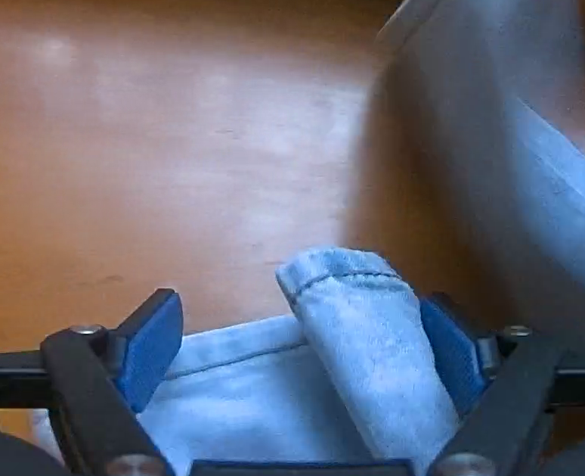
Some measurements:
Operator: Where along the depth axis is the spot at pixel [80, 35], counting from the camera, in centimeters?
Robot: 23.9 cm
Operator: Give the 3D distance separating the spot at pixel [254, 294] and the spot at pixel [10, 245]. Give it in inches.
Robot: 3.6 in
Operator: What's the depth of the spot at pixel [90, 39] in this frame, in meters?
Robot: 0.239 m
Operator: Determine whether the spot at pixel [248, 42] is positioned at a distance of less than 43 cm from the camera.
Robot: yes
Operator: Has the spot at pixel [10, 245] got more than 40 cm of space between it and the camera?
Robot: no
